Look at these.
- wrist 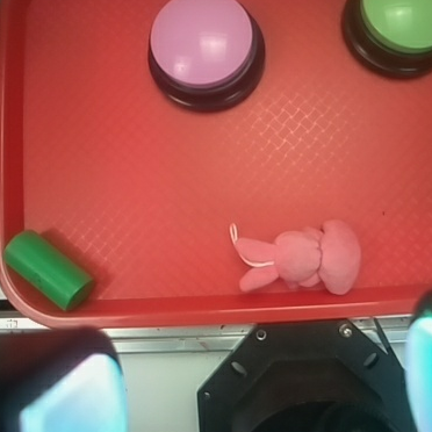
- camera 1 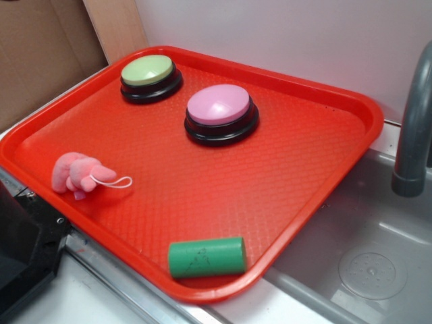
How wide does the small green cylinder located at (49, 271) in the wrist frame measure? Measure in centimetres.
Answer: 3.0 centimetres
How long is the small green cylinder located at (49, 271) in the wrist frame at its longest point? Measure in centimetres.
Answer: 6.6 centimetres
